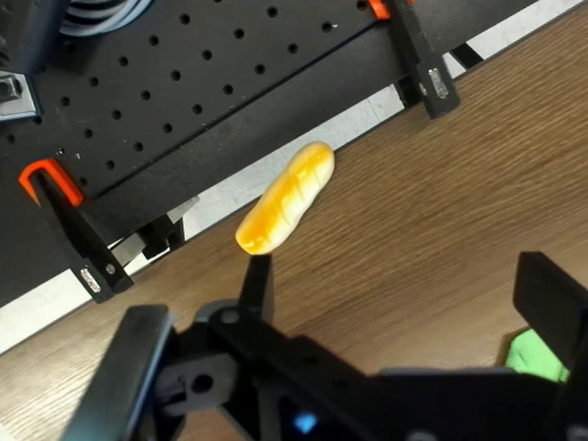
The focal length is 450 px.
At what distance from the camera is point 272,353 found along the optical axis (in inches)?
3.64

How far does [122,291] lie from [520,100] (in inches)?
12.40

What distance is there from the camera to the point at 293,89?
1.020 feet

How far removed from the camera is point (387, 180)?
0.328 m

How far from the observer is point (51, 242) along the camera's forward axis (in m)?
0.365

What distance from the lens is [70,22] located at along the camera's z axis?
30.2cm

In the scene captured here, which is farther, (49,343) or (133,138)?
(49,343)

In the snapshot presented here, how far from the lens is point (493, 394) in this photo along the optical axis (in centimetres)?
8.8

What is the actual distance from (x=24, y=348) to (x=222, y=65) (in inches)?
11.78

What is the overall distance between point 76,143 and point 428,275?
0.280 m

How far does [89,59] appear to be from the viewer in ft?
1.030

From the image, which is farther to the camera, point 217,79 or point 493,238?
point 493,238

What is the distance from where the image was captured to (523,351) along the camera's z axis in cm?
35.3

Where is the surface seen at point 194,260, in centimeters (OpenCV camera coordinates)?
(-7.8, 3.1, 36.1)

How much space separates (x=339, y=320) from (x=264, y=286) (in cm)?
24.7

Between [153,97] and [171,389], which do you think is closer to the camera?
[171,389]

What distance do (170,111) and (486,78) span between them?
0.217 meters

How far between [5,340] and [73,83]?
1247 mm

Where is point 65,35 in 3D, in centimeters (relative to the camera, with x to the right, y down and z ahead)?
(-15.2, -12.3, 31.0)

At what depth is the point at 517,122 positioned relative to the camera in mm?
305

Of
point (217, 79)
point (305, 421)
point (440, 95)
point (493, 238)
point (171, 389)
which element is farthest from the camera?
point (493, 238)

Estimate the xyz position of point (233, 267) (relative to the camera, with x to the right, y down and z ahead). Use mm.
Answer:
(-47, 37, 360)

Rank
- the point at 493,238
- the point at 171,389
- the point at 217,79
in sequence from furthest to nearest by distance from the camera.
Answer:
1. the point at 493,238
2. the point at 217,79
3. the point at 171,389
